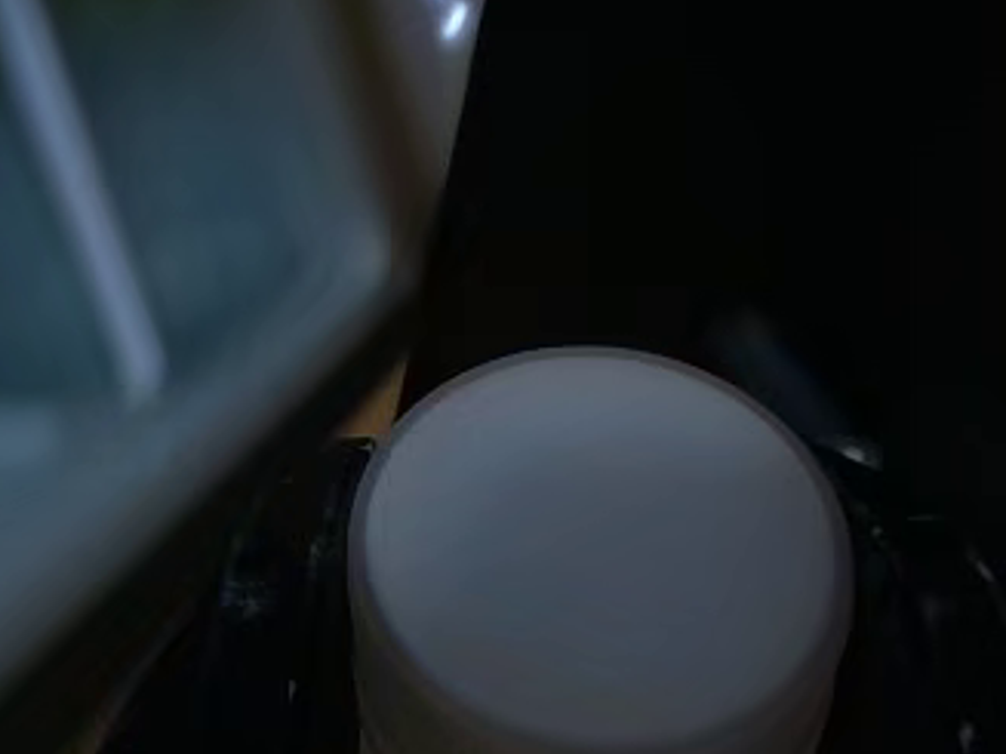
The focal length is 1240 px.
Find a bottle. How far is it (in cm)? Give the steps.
Pixel: (601, 552)
Edges: (362, 708), (823, 718)
Apparent span = √((823 − 362)² + (718 − 708)²) = 461 px
Actual span ≈ 3.1 cm
Distance = focal length × actual span / apparent span = 1240 × 3.1 / 461 = 8.3 cm
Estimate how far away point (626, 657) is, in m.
0.080
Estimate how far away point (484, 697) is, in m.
0.077
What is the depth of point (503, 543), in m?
0.086
